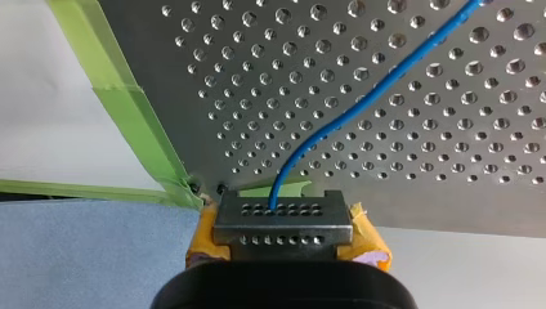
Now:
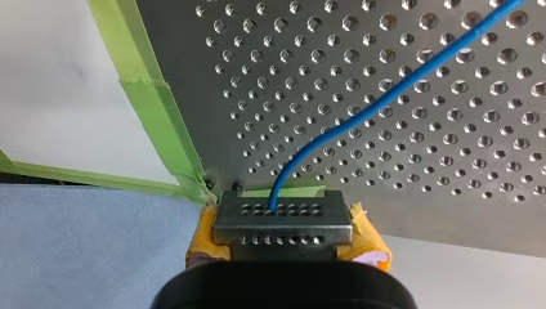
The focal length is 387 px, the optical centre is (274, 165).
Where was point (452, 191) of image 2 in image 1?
[437, 177]
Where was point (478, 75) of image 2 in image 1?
[452, 56]
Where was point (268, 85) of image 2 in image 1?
[243, 82]
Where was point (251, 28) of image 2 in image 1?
[220, 25]
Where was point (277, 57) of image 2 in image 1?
[249, 52]
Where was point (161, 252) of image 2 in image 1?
[153, 261]
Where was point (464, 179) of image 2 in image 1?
[448, 164]
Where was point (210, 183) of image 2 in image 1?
[195, 187]
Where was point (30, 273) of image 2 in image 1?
[22, 292]
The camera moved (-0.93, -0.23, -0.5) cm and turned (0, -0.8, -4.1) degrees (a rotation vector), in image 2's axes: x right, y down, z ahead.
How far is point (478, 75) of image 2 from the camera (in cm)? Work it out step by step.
Same point in image 1: (452, 56)
Lens distortion: small
Corrected for the turn = (452, 56) rotated by (0, 0.8, 4.1) degrees = (466, 69)
Parallax in x = 466 - 478 = -12 px
Pixels from centre = 466 - 274 = 192 px
Depth = (focal length × move right - pixels from centre × move ahead) / parallax = (387 × (-0.93) - 192 × (-0.5)) / (-12) = (-359.91 - (-96)) / (-12) = -263.91 / (-12) = 22.0 cm
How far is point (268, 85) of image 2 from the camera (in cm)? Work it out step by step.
Same point in image 1: (243, 82)
Lens distortion: small
Corrected for the turn = (243, 82) rotated by (0, 0.8, 4.1) degrees = (254, 80)
Parallax in x = 254 - 268 = -14 px
Pixels from centre = 254 - 274 = -20 px
Depth = (focal length × move right - pixels from centre × move ahead) / parallax = (387 × (-0.93) - (-20) × (-0.5)) / (-14) = (-359.91 - 10) / (-14) = -369.91 / (-14) = 26.4 cm
